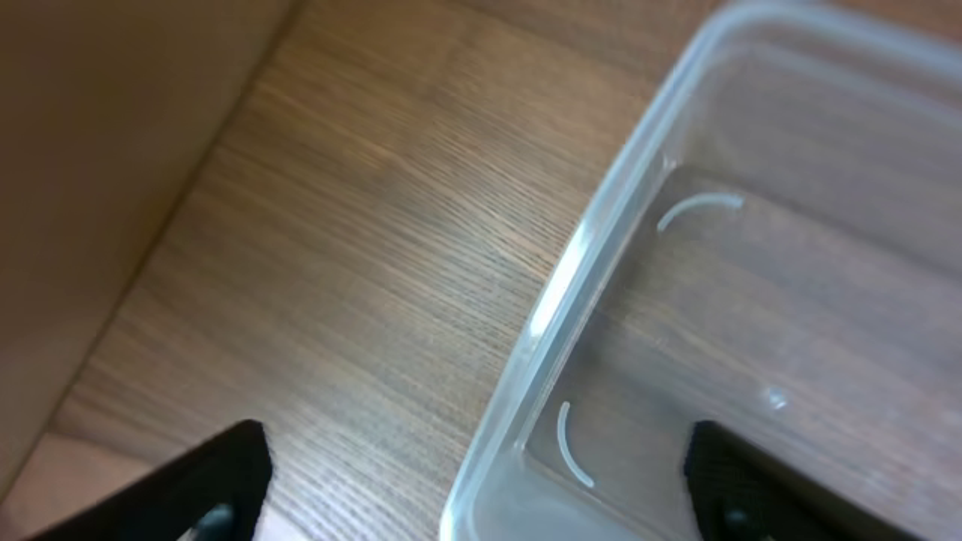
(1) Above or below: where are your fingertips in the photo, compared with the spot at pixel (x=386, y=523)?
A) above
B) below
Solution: A)
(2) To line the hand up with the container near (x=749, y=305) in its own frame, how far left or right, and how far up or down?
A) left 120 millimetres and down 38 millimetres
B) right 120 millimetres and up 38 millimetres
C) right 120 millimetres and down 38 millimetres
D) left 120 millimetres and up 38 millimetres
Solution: C)
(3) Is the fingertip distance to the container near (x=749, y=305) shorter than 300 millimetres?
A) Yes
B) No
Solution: A)
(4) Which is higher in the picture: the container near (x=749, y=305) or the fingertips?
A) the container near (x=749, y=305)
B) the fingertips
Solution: A)
